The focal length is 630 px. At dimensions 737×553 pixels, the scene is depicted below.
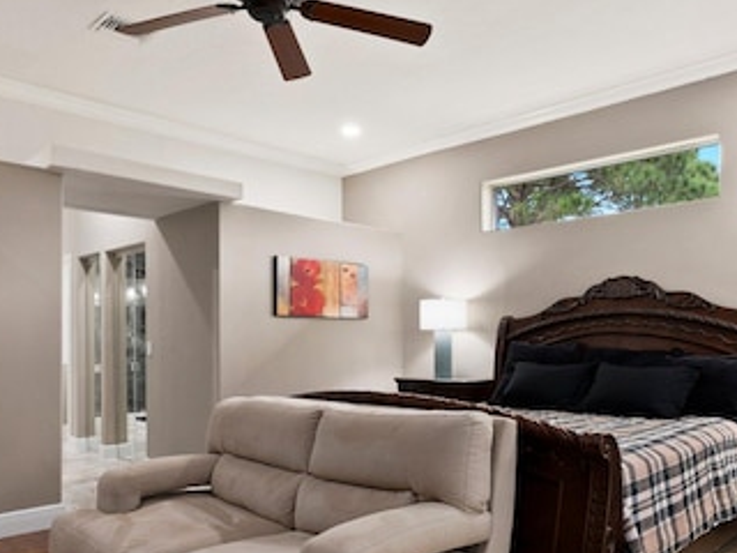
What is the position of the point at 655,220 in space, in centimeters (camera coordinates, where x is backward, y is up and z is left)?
(-437, 39, -205)

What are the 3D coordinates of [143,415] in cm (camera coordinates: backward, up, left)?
(-674, -148, 228)

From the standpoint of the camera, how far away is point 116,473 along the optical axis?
2.78 metres

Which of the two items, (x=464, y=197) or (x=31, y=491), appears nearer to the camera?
(x=31, y=491)

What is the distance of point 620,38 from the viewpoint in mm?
3887

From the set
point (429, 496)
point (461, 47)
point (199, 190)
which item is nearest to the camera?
point (429, 496)

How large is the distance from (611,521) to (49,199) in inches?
158

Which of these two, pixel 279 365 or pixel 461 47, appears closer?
pixel 461 47

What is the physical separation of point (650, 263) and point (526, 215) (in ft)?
4.08

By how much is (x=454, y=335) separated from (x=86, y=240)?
434cm

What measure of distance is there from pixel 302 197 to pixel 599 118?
309 centimetres

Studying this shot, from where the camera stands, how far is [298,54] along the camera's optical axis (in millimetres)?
3127

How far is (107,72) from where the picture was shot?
478cm

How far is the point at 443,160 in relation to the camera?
6004 millimetres

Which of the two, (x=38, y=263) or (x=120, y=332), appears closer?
(x=38, y=263)

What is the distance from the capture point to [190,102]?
529cm

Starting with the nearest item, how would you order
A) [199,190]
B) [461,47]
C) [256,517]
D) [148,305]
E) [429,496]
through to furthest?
[429,496] < [256,517] < [461,47] < [199,190] < [148,305]

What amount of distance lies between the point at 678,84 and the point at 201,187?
3.46 m

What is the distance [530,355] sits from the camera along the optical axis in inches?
181

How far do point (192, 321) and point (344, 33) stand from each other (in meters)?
2.67

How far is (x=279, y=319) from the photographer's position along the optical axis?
545cm

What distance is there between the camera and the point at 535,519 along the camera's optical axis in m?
2.23

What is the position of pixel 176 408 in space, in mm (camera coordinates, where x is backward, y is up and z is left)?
(-5592, -1173, 1626)
